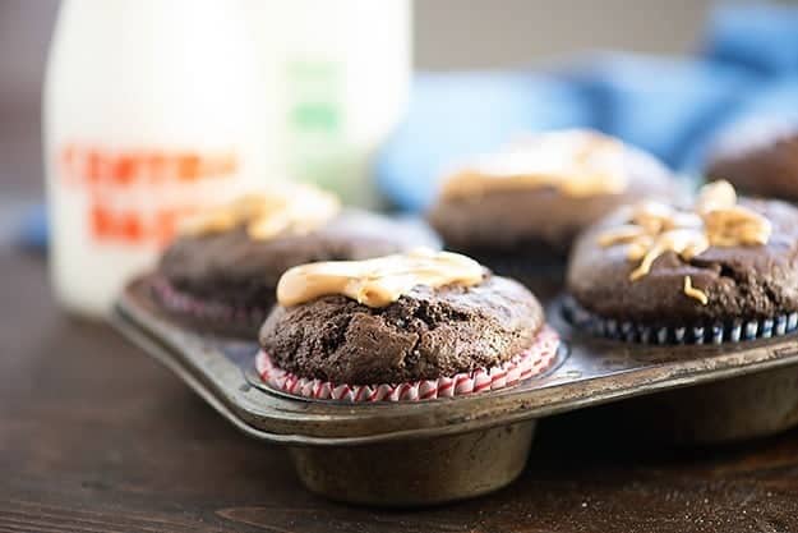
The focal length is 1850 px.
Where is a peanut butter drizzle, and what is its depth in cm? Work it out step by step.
Location: (377, 278)
Opposite edges: (277, 288), (481, 267)
Size in the image = √((481 - 277)² + (288 - 267)²) = 205 px
Actual size ≈ 5.0 cm
Depth = focal length × actual size / size in the image = 1850 × 5.0 / 205 = 45.1 cm
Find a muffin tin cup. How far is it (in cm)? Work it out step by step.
Location: (418, 467)
Opposite edges: (300, 477), (527, 454)
Size in the image = √((527 - 300)² + (477 - 454)²) = 228 px
Actual size ≈ 5.5 cm
Depth = focal length × actual size / size in the image = 1850 × 5.5 / 228 = 44.6 cm
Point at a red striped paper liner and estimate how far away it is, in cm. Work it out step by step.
Location: (419, 387)
Opposite edges: (268, 385), (549, 367)
Size in the image = √((549 - 268)² + (385 - 367)²) = 282 px
Actual size ≈ 6.6 cm
Depth = focal length × actual size / size in the image = 1850 × 6.6 / 282 = 43.3 cm
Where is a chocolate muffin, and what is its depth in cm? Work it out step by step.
Location: (401, 330)
Opposite edges: (261, 332), (552, 330)
Size in the image = √((552 - 261)² + (332 - 330)²) = 291 px
Actual size ≈ 6.9 cm
Depth = focal length × actual size / size in the image = 1850 × 6.9 / 291 = 43.9 cm
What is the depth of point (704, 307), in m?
0.464
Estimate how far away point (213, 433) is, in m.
0.510
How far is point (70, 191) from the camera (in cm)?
63.0
